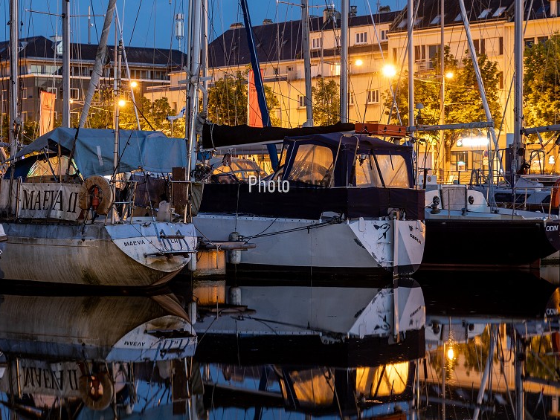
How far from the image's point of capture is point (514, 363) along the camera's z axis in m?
15.7

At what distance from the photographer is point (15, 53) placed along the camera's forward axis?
31.9 m

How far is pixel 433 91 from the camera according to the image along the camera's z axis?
67.0 metres

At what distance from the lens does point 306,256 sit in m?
27.5

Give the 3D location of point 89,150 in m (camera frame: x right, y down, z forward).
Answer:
(-4.55, -1.42, 26.55)

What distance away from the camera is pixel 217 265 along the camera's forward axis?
28.4 metres

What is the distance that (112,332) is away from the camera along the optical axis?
60.3ft

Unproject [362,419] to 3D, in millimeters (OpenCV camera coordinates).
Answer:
(897, 2279, 12163)

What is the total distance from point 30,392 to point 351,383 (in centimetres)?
395

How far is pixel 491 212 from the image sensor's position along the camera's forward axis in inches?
1219

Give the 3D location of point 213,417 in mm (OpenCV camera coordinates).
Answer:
(-733, 2269, 12224)

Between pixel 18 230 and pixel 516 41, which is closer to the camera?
pixel 18 230

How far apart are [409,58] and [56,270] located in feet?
61.5

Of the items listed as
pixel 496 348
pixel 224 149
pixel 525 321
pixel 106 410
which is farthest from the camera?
pixel 224 149

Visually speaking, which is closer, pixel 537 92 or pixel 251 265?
pixel 251 265

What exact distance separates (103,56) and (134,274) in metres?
8.80

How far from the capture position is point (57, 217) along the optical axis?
2488cm

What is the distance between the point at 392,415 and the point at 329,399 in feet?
3.52

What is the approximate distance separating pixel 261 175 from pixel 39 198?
7.09 metres

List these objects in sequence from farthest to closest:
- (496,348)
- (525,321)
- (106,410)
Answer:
1. (525,321)
2. (496,348)
3. (106,410)

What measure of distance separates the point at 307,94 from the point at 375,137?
7.77 m

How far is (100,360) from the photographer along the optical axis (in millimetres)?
15484

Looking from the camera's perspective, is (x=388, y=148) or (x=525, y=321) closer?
(x=525, y=321)
